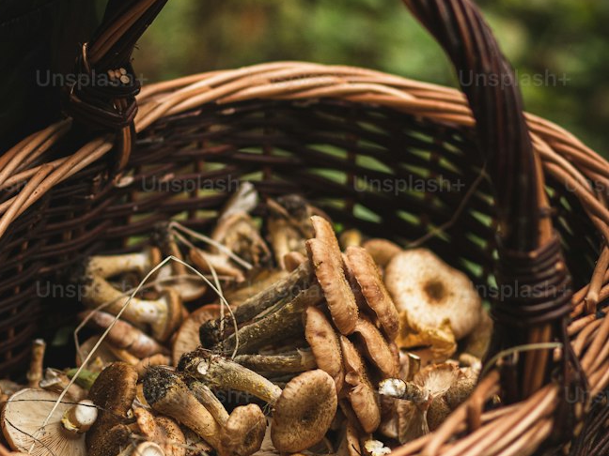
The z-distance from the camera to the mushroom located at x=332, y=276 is 78.5 centimeters.
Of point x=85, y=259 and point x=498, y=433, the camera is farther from point x=85, y=259.
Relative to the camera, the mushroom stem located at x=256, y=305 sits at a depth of 84.3 centimeters.
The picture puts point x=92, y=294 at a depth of 87.7 centimeters.
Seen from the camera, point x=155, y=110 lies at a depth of 86.4 centimeters.
